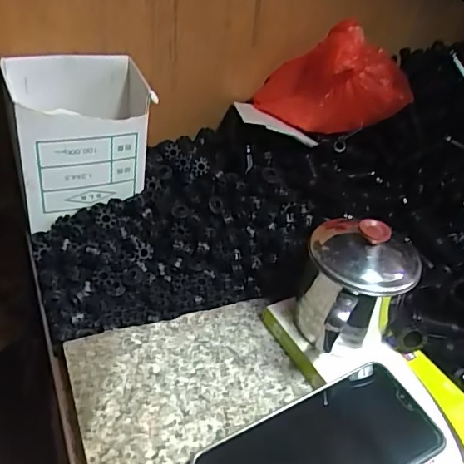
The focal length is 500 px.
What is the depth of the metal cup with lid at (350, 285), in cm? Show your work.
Edge pixels: (358, 220), (358, 348)
Real span: about 9.6 cm
Span in the image = 348 - 220 = 128 px
Distance = focal length * real span / span in the image = 500 * 9.6 / 128 = 37.5 cm
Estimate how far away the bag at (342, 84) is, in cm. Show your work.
Edge pixels: (285, 124), (385, 51)
Real span: about 13.4 cm
Span in the image = sqrt((385 - 285)^2 + (124 - 51)^2) = 124 px
Distance = focal length * real span / span in the image = 500 * 13.4 / 124 = 54.0 cm
